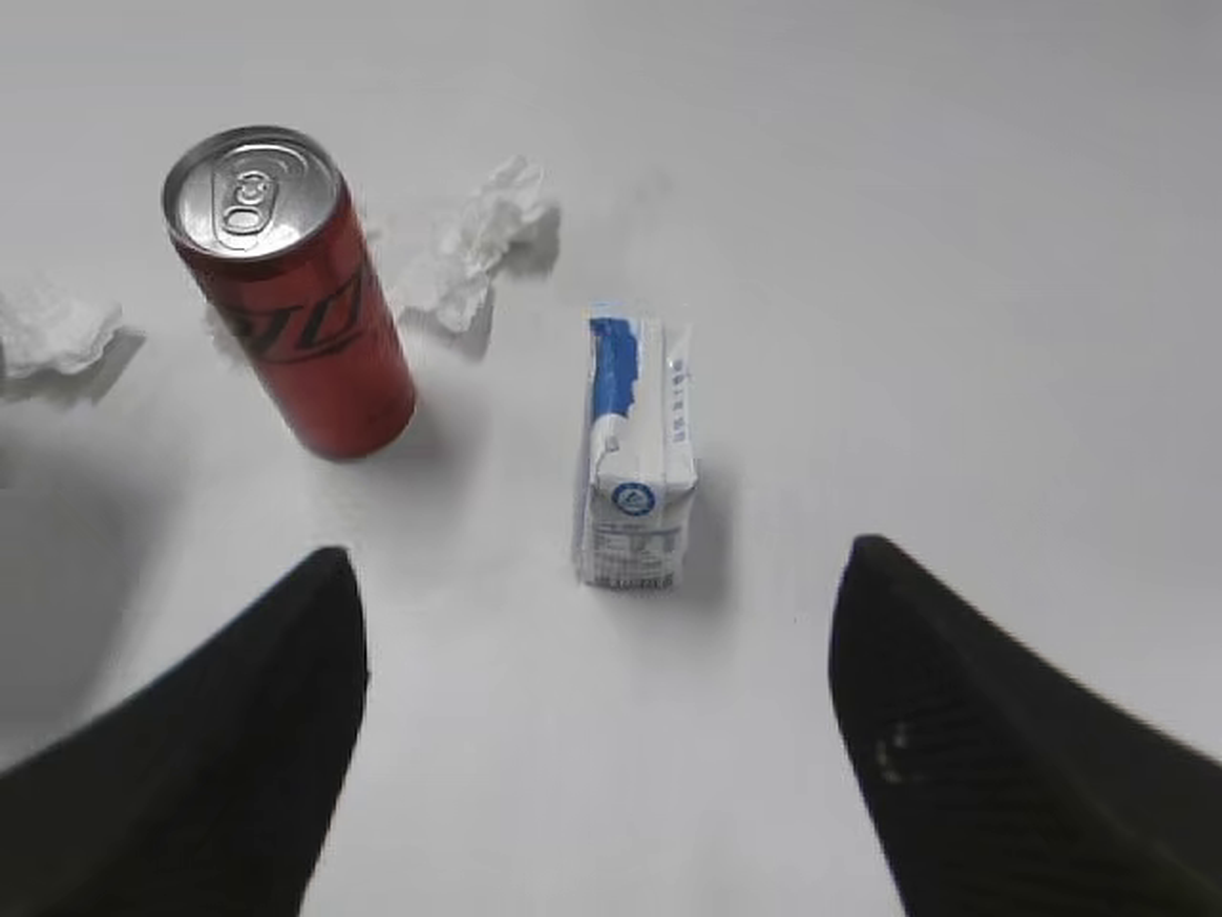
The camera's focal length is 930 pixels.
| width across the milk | 3.3 cm |
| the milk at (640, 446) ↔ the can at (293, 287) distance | 11.7 cm |
